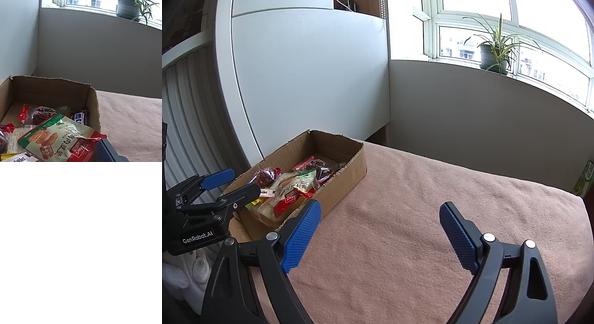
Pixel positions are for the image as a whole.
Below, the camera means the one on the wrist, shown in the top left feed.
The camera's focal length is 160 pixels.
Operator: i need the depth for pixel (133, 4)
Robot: 73.8 centimeters.
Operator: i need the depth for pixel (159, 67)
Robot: 81.9 centimeters.
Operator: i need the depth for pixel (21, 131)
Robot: 20.8 centimeters.
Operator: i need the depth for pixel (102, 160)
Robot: 9.7 centimeters.
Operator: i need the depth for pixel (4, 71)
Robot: 42.5 centimeters.
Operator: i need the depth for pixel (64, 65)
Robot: 82.4 centimeters.
